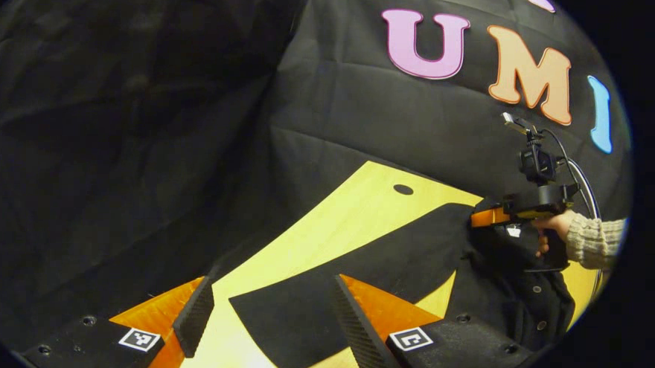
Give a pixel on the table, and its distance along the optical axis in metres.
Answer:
(351,215), 0.417 metres

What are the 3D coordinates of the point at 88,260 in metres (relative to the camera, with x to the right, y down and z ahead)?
(-0.443, 0.179, 0.251)

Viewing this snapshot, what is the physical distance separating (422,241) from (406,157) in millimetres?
477

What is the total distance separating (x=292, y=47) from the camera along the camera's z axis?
0.781 metres

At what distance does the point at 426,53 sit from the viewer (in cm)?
62.7

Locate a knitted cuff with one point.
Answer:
(595, 241)

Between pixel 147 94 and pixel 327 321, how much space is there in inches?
20.11

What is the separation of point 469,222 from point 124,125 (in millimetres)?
712

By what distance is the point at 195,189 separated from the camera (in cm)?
52.9

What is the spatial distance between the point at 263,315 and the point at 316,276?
0.088 m

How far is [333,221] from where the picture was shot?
388 mm

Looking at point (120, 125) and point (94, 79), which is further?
point (120, 125)

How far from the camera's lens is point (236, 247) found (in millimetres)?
768

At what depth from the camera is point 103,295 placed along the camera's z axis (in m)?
0.270

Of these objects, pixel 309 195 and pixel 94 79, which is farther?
pixel 309 195

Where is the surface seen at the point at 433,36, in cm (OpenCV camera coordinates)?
(39.5, -54.1, 58.6)

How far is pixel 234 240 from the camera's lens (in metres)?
0.760

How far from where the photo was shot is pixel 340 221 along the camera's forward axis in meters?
0.392

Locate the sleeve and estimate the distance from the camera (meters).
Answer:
(321, 297), 0.242 meters

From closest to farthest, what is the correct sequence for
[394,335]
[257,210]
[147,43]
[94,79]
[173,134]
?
[394,335] < [94,79] < [147,43] < [173,134] < [257,210]
